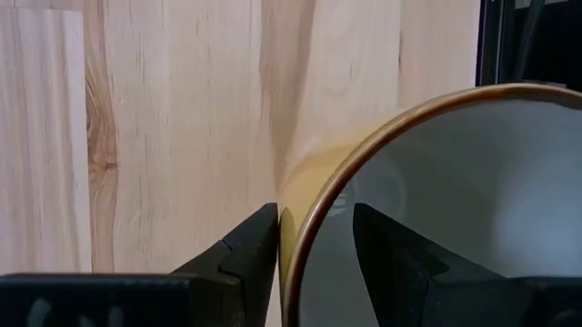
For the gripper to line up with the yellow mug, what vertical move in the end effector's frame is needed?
0.031 m up

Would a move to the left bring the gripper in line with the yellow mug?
no

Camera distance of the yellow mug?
roughly 0.099 m

